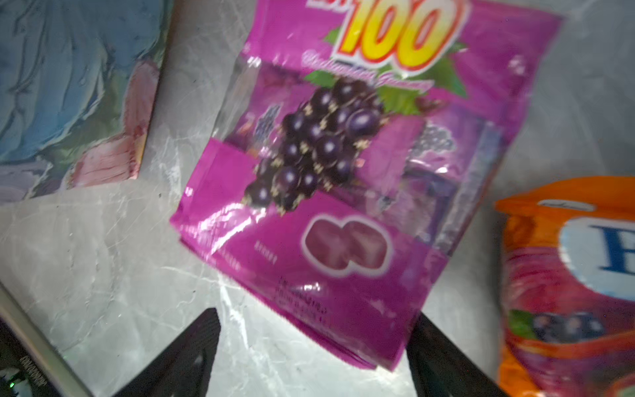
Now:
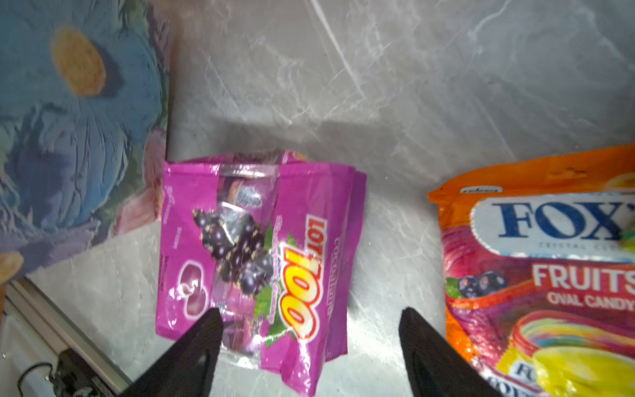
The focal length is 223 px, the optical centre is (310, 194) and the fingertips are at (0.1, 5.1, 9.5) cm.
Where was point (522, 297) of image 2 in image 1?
[623, 353]
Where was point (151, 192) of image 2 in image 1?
[129, 141]
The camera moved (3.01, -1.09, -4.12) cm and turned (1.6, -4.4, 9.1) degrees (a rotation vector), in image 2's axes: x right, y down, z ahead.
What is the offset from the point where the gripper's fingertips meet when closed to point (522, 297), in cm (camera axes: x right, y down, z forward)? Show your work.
In image 1: (623, 353)
Lens distortion: small
Without the rotation = (623, 353) rotated by (-1.6, 4.4, -9.1) degrees = (714, 323)
Parallax in x = 714 − 522 = 192 px
Pixels from centre = 714 − 310 = 404 px
Depth = (focal length × move right − pixels from centre × move ahead) / parallax = (223 × 3.01 − 404 × (-4.12)) / 192 = (671.23 − (-1664.48)) / 192 = 2335.71 / 192 = 12.2 cm
Right of the camera ≈ 11.6 cm
Down from the camera ≈ 5.3 cm
Offset = (right, down, depth) − fingertips = (11.6, 5.3, 12.2) − (0.1, 5.1, 9.5) = (11.5, 0.2, 2.7) cm
Between the fingers? no
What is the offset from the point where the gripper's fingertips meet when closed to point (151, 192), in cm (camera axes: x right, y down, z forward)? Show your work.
In image 1: (129, 141)
Lens distortion: small, but non-square pixels can throw off triangulation
Depth by eye ≈ 24.4 cm
Right of the camera = (x − centre x) × depth / focal length = (151 − 310) × 24.4 / 223 = -17.4 cm
Down from the camera = (y − centre y) × depth / focal length = (192 − 194) × 24.4 / 223 = -0.2 cm
Offset = (right, down, depth) − fingertips = (-17.4, -0.2, 24.4) − (0.1, 5.1, 9.5) = (-17.5, -5.3, 14.9) cm
Between the fingers? no
